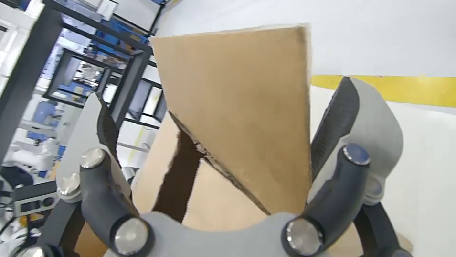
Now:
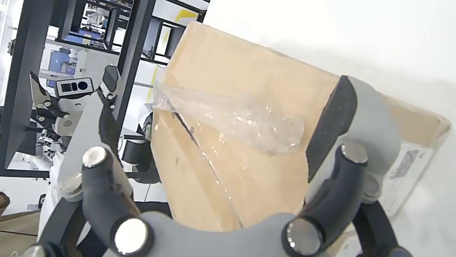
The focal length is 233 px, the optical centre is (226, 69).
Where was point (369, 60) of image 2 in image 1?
hidden
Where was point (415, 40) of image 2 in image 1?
hidden
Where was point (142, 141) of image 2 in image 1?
hidden
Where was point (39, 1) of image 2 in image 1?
[27, 66]
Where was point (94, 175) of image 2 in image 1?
on the gripper
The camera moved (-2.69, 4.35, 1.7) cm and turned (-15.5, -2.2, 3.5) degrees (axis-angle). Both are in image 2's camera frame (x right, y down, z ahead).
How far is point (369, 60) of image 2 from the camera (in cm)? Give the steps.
Match in image 1: hidden, so can't triangulate
Depth by eye ≈ 28.0 cm
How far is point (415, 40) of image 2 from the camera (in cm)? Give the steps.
Match in image 1: hidden, so can't triangulate
Depth by eye ≈ 24.1 cm
